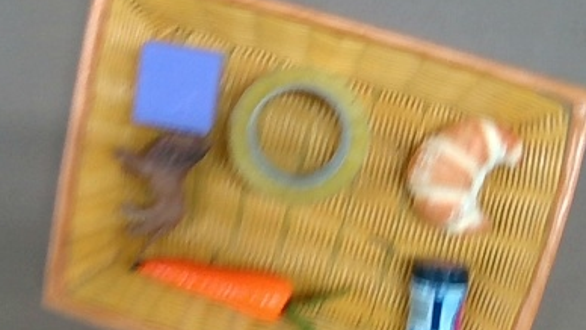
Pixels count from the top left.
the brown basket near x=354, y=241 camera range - 53.3 centimeters.
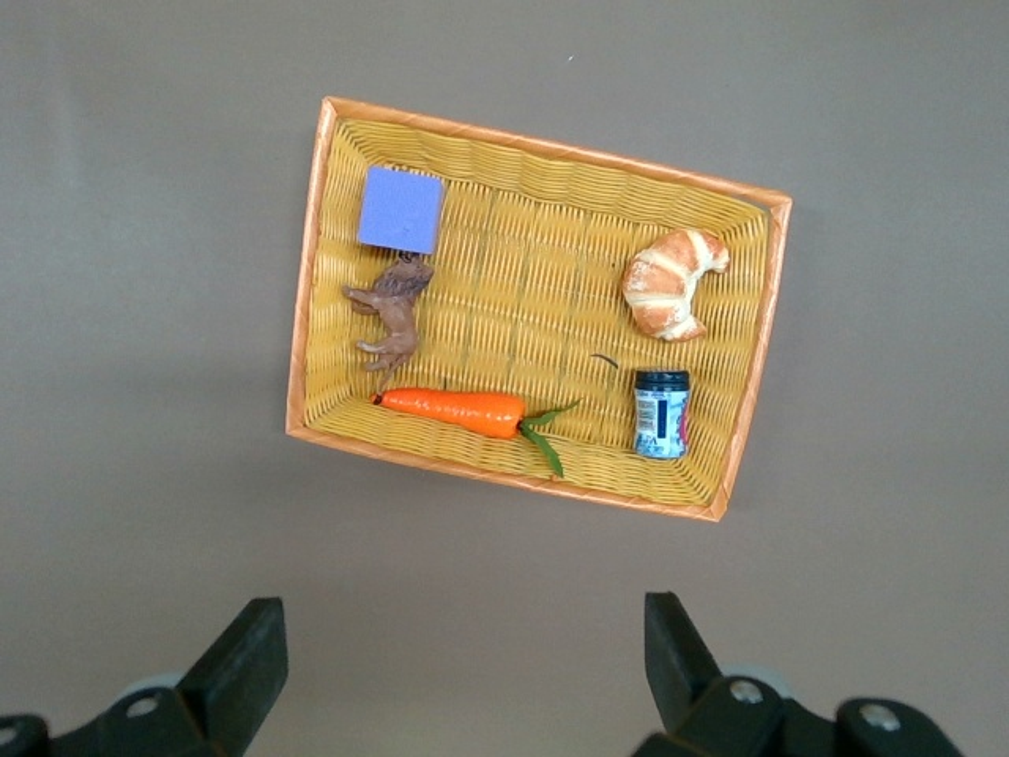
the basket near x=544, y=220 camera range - 56.2 centimeters.
